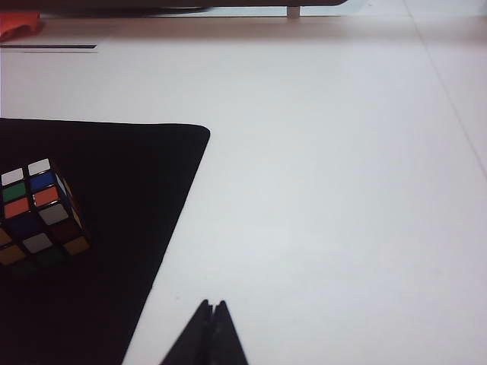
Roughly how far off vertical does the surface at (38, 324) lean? 89 deg.
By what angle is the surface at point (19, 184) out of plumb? 89 deg.
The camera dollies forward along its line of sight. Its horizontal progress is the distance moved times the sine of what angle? 46 deg.
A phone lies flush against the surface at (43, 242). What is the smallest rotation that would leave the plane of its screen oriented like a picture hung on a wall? 0 deg.
